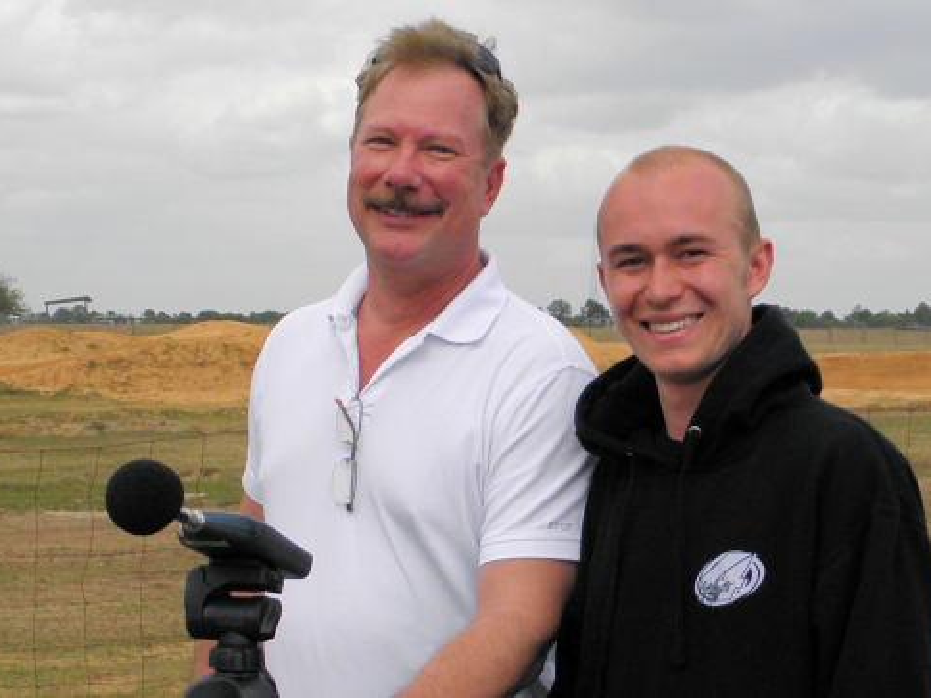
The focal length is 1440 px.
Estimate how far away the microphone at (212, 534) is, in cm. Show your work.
Opposite edges: (103, 498), (312, 558)
Physical size parallel to the image plane ≈ 25.7 cm
Apparent size = √((312 − 103)² + (558 − 498)²) = 217 px
Depth = focal length × physical size ÷ apparent size = 1440 × 25.7 ÷ 217 = 170.5 cm
